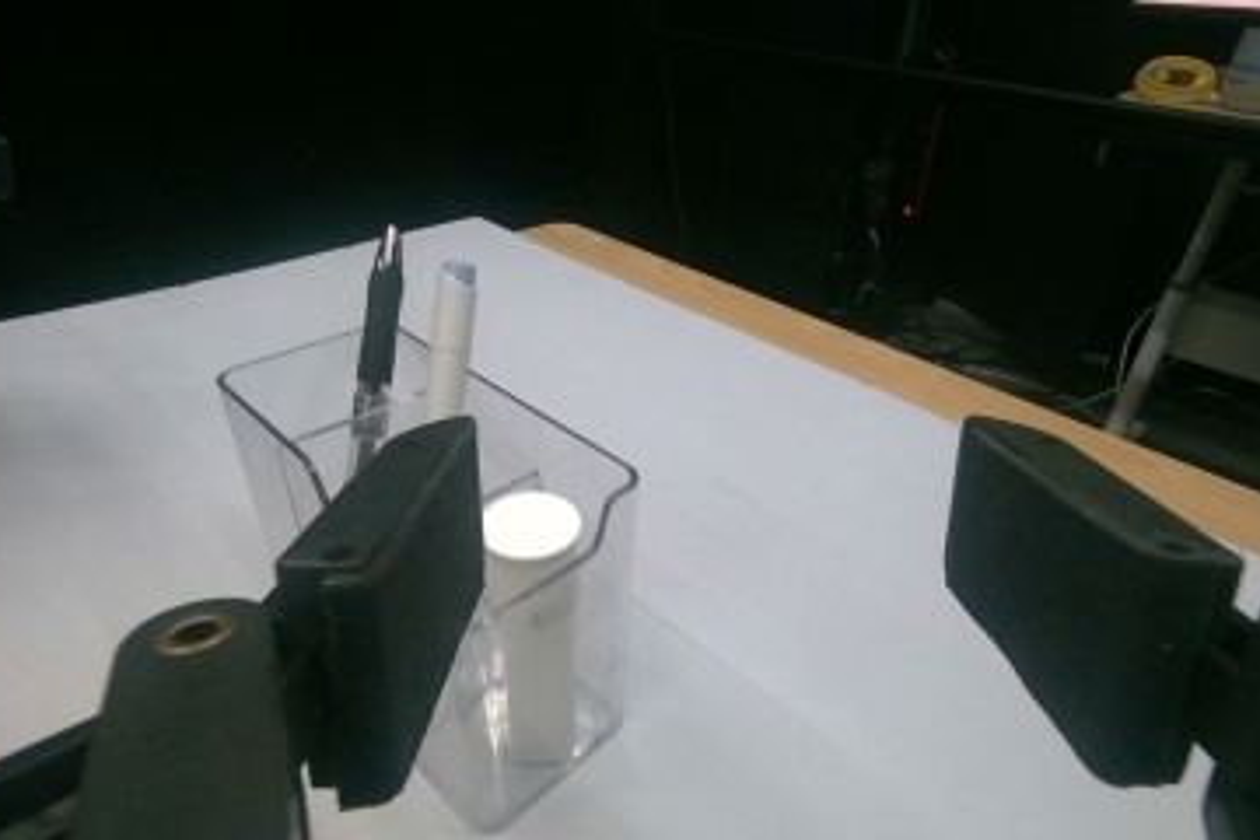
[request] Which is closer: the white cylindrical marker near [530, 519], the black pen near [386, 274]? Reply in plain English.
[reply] The white cylindrical marker, I think.
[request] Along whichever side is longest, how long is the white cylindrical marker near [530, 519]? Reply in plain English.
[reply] I'd say 77 mm.
